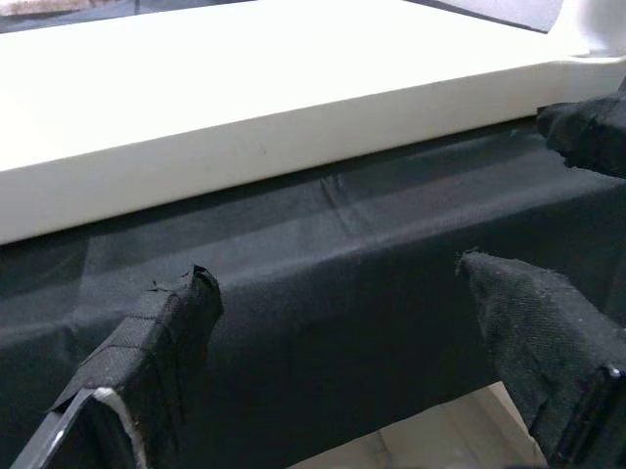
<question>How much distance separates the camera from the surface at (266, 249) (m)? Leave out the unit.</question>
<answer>0.171</answer>
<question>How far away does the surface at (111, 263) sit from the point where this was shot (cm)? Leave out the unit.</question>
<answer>16.6</answer>
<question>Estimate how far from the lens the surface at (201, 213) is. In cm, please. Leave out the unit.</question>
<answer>19.1</answer>
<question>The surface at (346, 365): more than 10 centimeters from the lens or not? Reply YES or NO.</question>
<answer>YES</answer>
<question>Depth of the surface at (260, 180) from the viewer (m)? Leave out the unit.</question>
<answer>0.209</answer>
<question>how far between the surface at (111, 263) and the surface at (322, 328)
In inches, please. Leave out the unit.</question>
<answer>3.6</answer>
